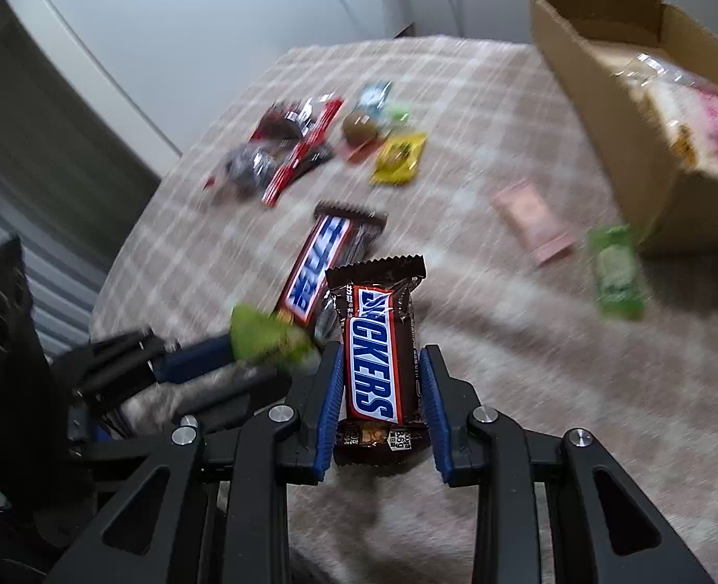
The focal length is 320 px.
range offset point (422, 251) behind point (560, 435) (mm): 61
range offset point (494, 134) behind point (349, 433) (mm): 62
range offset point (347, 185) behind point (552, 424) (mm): 98
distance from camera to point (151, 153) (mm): 317
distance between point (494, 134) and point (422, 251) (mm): 97
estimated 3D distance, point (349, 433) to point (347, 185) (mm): 150
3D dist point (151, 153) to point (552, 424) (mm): 457
